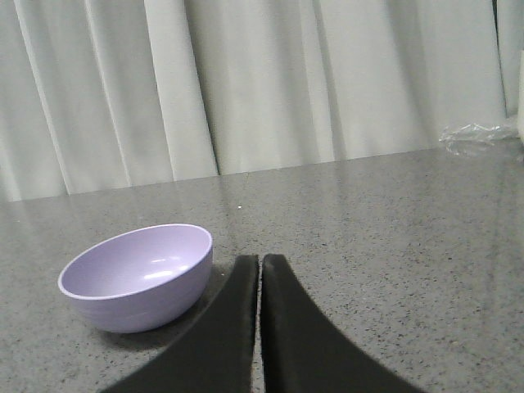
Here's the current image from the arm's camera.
The arm's lateral step to align the jaws with the pale lavender bowl is 11.7 cm left.
In the gripper's forward direction, the gap from the tips to the pale lavender bowl measures 24.6 cm.
